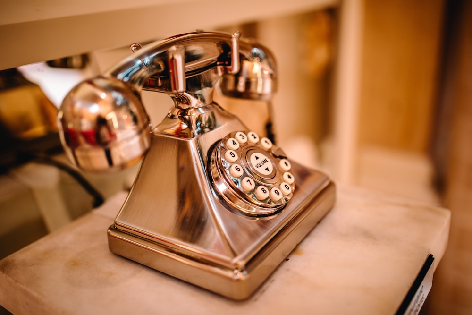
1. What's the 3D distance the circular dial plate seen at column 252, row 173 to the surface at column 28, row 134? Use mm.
322 millimetres
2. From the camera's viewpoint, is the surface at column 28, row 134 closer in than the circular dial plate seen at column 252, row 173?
nope
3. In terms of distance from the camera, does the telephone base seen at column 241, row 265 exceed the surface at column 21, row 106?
nope
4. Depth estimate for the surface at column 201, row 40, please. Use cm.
48.0 centimetres
